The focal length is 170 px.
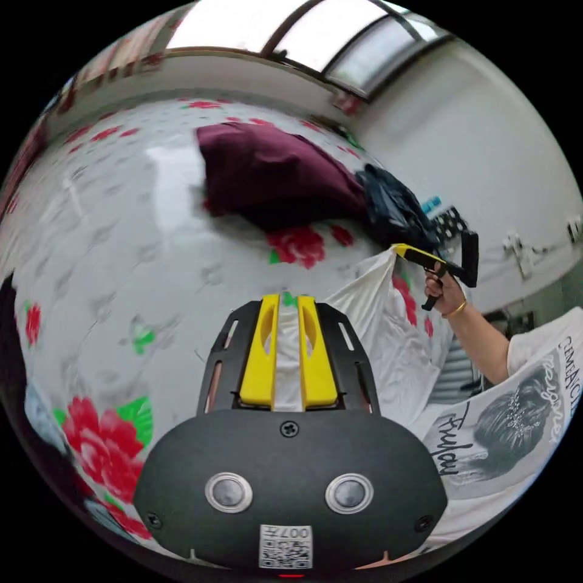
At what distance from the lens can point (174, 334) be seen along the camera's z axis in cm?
23.4

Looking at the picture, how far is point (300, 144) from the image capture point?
0.336 meters

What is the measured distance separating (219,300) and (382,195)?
23.53 inches

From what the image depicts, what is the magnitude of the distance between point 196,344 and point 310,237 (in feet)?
1.221

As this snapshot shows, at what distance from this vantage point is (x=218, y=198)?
29.9cm

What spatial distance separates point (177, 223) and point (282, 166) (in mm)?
248

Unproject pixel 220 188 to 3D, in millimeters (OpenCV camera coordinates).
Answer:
(-148, -216, 283)

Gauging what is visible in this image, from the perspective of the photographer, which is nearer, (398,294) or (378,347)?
(378,347)

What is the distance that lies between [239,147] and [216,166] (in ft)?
0.199

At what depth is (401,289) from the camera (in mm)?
587

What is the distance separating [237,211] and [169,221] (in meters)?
0.160

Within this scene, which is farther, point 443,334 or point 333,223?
point 443,334

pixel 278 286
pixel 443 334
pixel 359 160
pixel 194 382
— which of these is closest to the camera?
pixel 194 382

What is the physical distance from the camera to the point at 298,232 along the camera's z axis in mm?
437

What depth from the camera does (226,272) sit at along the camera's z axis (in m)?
0.313

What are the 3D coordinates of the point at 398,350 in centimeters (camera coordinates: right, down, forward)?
(31.7, 16.4, 45.2)

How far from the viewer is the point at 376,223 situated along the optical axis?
49.9cm

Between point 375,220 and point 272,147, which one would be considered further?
point 375,220

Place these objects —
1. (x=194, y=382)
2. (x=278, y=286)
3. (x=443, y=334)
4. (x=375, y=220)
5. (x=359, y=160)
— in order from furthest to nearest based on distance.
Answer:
(x=359, y=160), (x=443, y=334), (x=375, y=220), (x=278, y=286), (x=194, y=382)

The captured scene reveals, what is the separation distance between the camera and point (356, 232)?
0.571m

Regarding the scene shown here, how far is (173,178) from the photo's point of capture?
0.320m

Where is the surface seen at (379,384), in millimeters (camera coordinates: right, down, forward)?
(219, 227, 376)

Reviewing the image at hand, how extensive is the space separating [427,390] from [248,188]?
0.837m
